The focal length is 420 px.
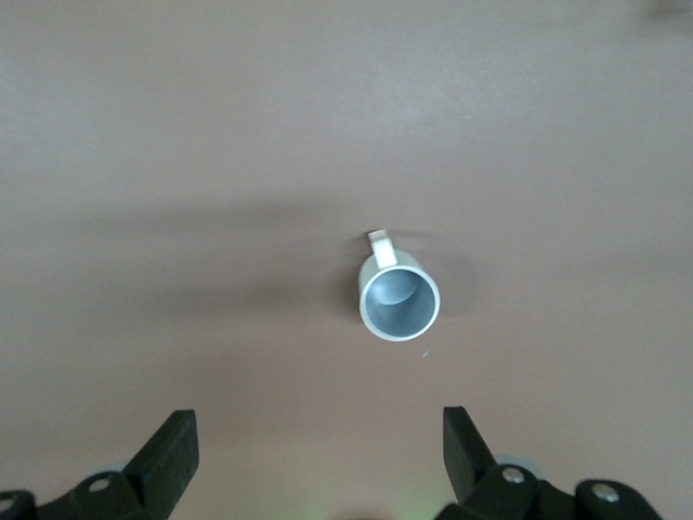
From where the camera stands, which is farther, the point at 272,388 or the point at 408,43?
the point at 272,388

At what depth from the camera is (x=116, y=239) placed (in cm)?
49.9

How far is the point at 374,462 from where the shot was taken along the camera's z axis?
0.59m

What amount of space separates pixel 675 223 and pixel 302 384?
0.51m

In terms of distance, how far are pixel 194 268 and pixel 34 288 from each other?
20.3 centimetres

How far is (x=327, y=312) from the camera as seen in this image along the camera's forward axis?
1.735 feet

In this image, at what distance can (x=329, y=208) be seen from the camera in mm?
493

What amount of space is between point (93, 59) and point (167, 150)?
0.384 ft

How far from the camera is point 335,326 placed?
21.03 inches

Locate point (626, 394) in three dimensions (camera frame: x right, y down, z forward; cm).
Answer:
(37.9, 18.2, 56.8)

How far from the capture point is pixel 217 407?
1.846 feet

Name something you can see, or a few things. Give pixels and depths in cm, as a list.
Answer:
- cup (400, 295): 50.8 cm

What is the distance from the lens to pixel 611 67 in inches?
17.95

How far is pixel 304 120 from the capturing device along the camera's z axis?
46.6 cm

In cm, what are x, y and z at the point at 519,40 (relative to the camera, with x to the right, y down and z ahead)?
(18.3, -23.8, 44.7)

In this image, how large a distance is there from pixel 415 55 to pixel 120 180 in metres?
0.36

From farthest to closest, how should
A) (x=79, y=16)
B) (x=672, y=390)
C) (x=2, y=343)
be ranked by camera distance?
1. (x=672, y=390)
2. (x=2, y=343)
3. (x=79, y=16)

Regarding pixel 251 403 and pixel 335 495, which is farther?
pixel 335 495
